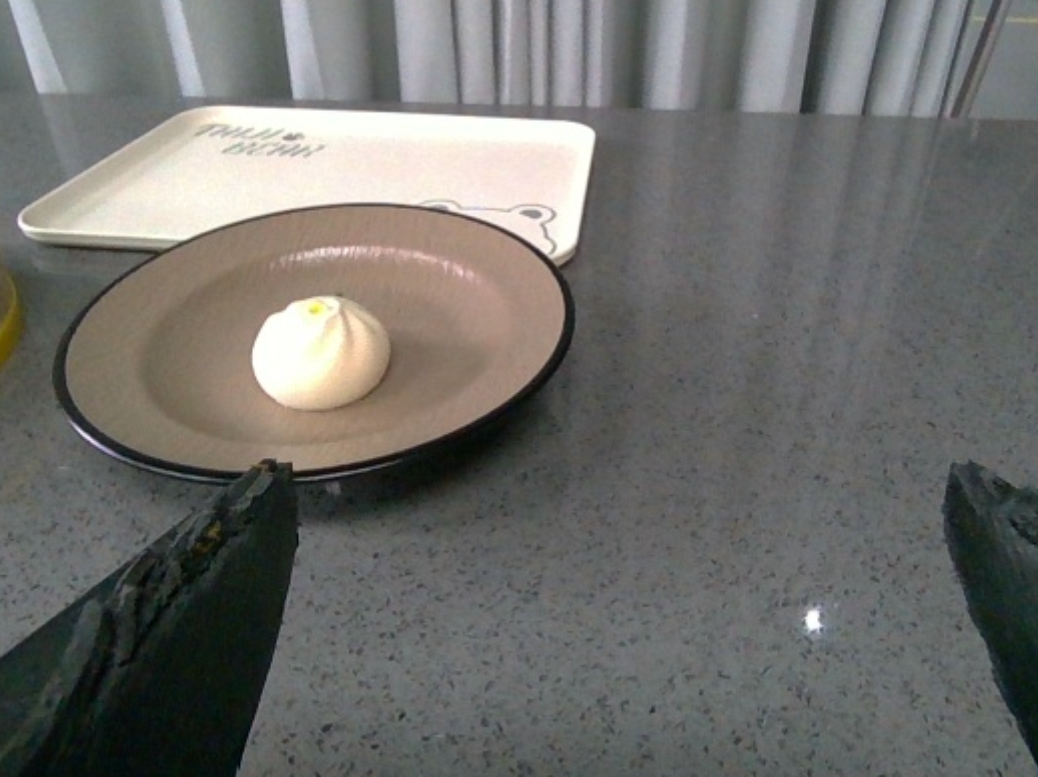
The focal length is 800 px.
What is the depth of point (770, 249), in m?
0.522
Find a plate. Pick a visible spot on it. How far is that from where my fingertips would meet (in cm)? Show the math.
Where the fingertips would meet: at (602, 485), depth ≈ 10.0 cm
Plate: at (153, 377), depth ≈ 34.7 cm
Forward = object depth - fingertip depth = 34.7 - 10.0 = 24.7 cm
Right of the fingertips ≈ -17.7 cm
Down from the fingertips ≈ 0.9 cm
Total distance = √(forward² + right² + down²) = √(24.7² + (-17.7)² + 0.9²) = 30.4 cm
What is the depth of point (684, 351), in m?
0.419
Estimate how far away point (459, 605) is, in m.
0.280
